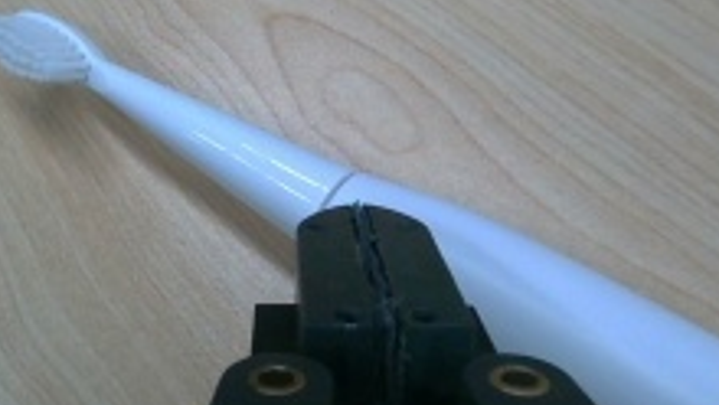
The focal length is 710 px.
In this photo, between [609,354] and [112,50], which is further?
[112,50]

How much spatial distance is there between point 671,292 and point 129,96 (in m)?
0.107

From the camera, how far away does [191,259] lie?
0.132 m

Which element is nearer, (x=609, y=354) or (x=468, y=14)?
(x=609, y=354)

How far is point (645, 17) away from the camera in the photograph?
146mm

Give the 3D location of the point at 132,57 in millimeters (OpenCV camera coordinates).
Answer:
(-50, -32, 152)

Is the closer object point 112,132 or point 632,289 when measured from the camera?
point 632,289

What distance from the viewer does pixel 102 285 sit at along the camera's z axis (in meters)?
0.131

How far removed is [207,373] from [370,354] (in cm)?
5.6

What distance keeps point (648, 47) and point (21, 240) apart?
129mm

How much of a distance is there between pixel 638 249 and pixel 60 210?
0.357 feet

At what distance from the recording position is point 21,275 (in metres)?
0.133

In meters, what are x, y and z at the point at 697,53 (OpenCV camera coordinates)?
(0.064, -0.028, 0.142)

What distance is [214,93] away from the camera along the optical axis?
5.78 inches

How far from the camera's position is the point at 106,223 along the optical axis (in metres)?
0.136

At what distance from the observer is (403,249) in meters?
0.091

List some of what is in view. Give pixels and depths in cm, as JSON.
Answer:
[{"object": "toothbrush", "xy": [227, 155], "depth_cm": 13.3}]

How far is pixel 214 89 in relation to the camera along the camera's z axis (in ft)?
0.483
